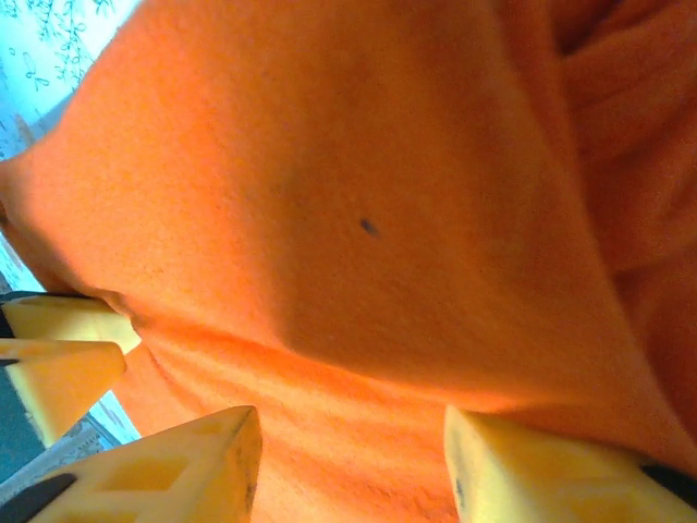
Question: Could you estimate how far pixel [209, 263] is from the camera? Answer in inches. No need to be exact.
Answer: It's about 5 inches away.

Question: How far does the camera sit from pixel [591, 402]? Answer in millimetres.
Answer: Roughly 66 millimetres.

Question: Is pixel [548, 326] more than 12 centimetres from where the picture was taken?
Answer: no

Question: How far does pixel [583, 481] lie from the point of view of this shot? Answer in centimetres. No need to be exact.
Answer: 6 centimetres, roughly.

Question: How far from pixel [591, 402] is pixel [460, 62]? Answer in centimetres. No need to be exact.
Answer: Around 6 centimetres.

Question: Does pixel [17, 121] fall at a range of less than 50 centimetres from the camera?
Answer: yes

